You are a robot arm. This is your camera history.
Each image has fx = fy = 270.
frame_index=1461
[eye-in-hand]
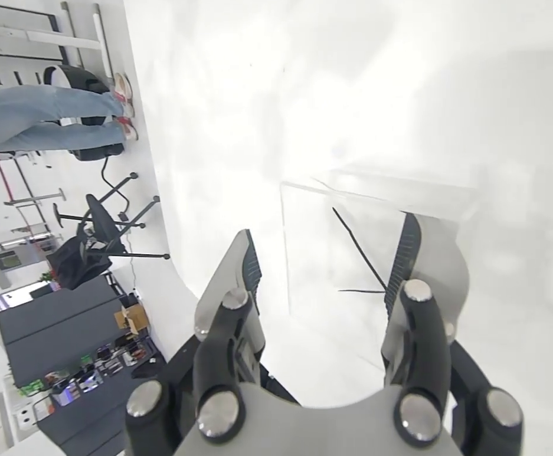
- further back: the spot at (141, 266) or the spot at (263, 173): the spot at (141, 266)
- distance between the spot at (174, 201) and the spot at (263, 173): 19.7 centimeters
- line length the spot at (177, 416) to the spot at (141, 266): 390.9 centimeters
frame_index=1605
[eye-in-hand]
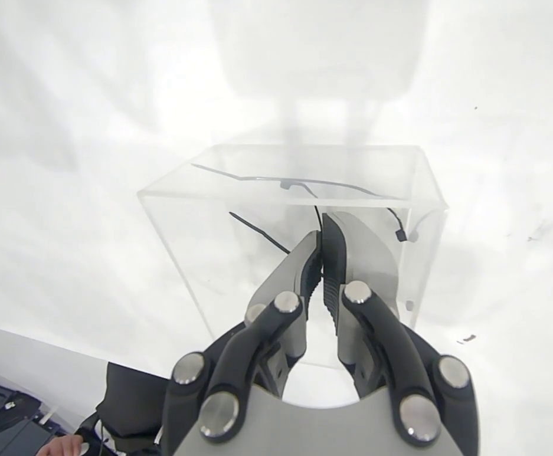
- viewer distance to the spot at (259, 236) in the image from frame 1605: 14.3 centimeters
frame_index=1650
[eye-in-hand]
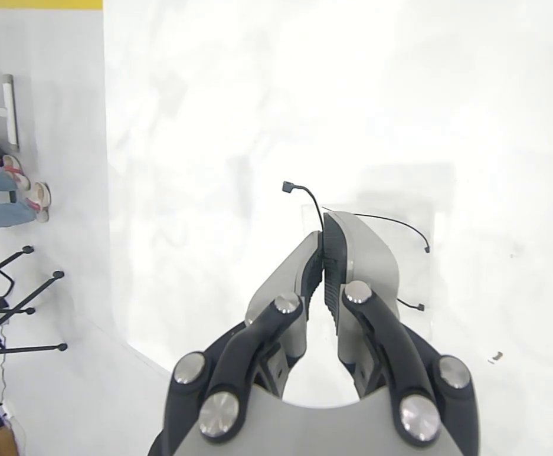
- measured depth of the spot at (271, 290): 9.4 centimeters
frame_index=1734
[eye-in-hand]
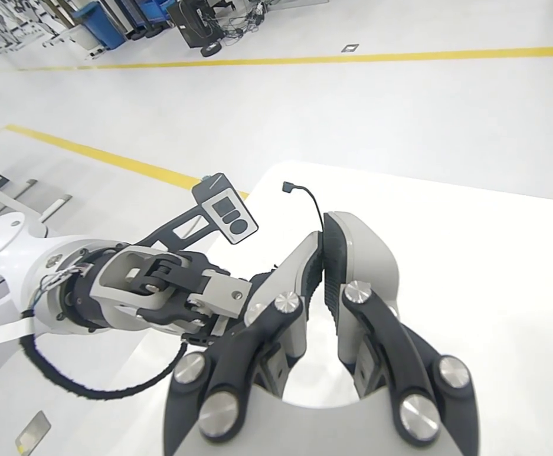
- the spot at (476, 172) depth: 107.3 centimeters
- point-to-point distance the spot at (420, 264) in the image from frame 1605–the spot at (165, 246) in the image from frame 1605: 14.7 centimeters
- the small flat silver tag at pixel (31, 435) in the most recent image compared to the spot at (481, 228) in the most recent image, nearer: the spot at (481, 228) in the most recent image
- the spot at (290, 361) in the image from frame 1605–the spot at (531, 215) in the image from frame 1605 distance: 10.9 centimeters
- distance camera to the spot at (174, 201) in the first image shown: 36.9 centimeters
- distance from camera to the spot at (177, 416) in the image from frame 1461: 7.4 centimeters
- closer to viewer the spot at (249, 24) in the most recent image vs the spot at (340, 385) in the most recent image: the spot at (340, 385) in the most recent image
